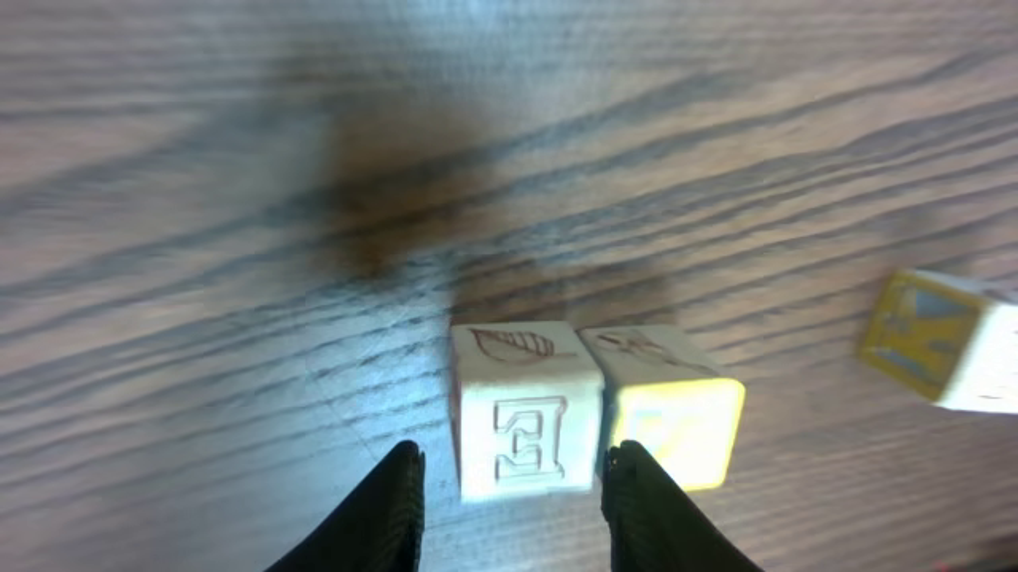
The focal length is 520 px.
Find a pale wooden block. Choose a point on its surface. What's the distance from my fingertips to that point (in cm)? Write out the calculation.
Where the fingertips would meet: at (505, 469), depth ≈ 9.5 cm
Pale wooden block: at (528, 374), depth ≈ 10.7 cm
Forward = object depth - fingertip depth = 10.7 - 9.5 = 1.2 cm
Right of the fingertips ≈ 0.5 cm
Down from the fingertips ≈ -1.6 cm
Total distance = √(forward² + right² + down²) = √(1.2² + 0.5² + (-1.6)²) = 2.1 cm
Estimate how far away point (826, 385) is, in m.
0.16
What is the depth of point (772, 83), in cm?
12.4
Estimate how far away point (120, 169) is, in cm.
10.5
